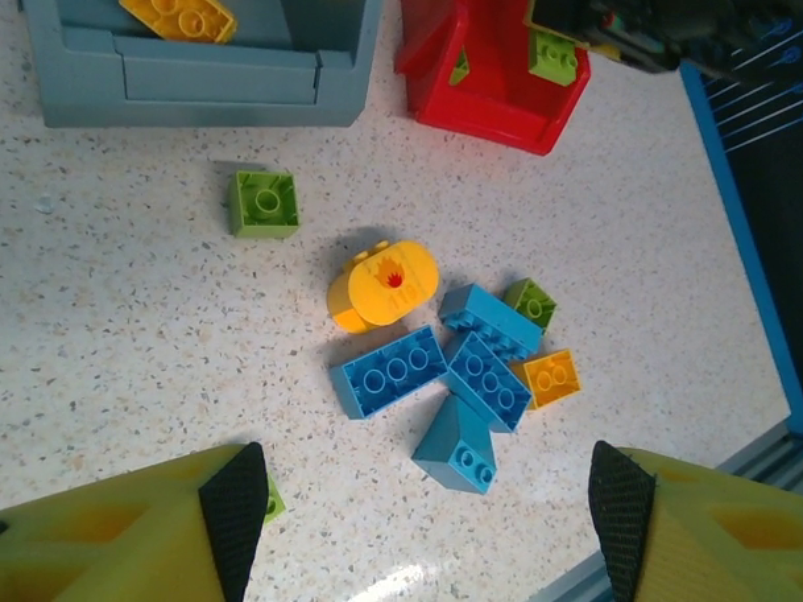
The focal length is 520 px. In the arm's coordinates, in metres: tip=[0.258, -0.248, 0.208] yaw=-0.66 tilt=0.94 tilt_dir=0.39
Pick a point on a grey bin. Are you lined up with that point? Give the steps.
Grey bin: pixel (198, 87)
Spot straight below the gripper: (205, 455)
Gap right in the image ≈ -0.035 m
Gap up in the image ≈ 0.164 m
Image right, in the arm's axes = (cos(yaw), sin(yaw)) = (cos(-0.66), sin(-0.66)) = (0.790, -0.613)
Image up, in the arm's axes = (-sin(yaw), cos(yaw)) = (0.613, 0.790)
Move = gap right * image right + gap up * image up = -0.035 * (0.790, -0.613) + 0.164 * (0.613, 0.790) = (0.073, 0.151) m
New position = tip + move = (0.258, -0.248) + (0.073, 0.151) = (0.331, -0.097) m
Length of the move = sqrt(0.073^2 + 0.151^2) = 0.168 m
Lined up (within 0.02 m)? 0.168 >= 0.02, so no
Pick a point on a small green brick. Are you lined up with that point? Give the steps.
Small green brick: pixel (532, 302)
Spot straight below the gripper: (205, 455)
Gap right in the image ≈ 0.204 m
Gap up in the image ≈ 0.104 m
Image right, in the arm's axes = (cos(yaw), sin(yaw)) = (cos(-0.66), sin(-0.66)) = (0.790, -0.613)
Image up, in the arm's axes = (-sin(yaw), cos(yaw)) = (0.613, 0.790)
Move = gap right * image right + gap up * image up = 0.204 * (0.790, -0.613) + 0.104 * (0.613, 0.790) = (0.225, -0.043) m
New position = tip + move = (0.258, -0.248) + (0.225, -0.043) = (0.483, -0.291) m
Length of the move = sqrt(0.225^2 + (-0.043)^2) = 0.229 m
Lined up (within 0.02 m)? 0.229 >= 0.02, so no
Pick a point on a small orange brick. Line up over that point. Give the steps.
Small orange brick: pixel (551, 378)
Spot straight below the gripper: (205, 455)
Gap right in the image ≈ 0.220 m
Gap up in the image ≈ 0.051 m
Image right, in the arm's axes = (cos(yaw), sin(yaw)) = (cos(-0.66), sin(-0.66)) = (0.790, -0.613)
Image up, in the arm's axes = (-sin(yaw), cos(yaw)) = (0.613, 0.790)
Move = gap right * image right + gap up * image up = 0.220 * (0.790, -0.613) + 0.051 * (0.613, 0.790) = (0.205, -0.095) m
New position = tip + move = (0.258, -0.248) + (0.205, -0.095) = (0.463, -0.343) m
Length of the move = sqrt(0.205^2 + (-0.095)^2) = 0.226 m
Lined up already (within 0.02 m)? 0.226 >= 0.02, so no
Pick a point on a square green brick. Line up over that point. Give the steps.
Square green brick: pixel (265, 202)
Spot straight below the gripper: (205, 455)
Gap right in the image ≈ 0.012 m
Gap up in the image ≈ 0.132 m
Image right, in the arm's axes = (cos(yaw), sin(yaw)) = (cos(-0.66), sin(-0.66)) = (0.790, -0.613)
Image up, in the arm's axes = (-sin(yaw), cos(yaw)) = (0.613, 0.790)
Move = gap right * image right + gap up * image up = 0.012 * (0.790, -0.613) + 0.132 * (0.613, 0.790) = (0.090, 0.097) m
New position = tip + move = (0.258, -0.248) + (0.090, 0.097) = (0.348, -0.151) m
Length of the move = sqrt(0.090^2 + 0.097^2) = 0.132 m
Lined up already (within 0.02 m)? 0.132 >= 0.02, so no
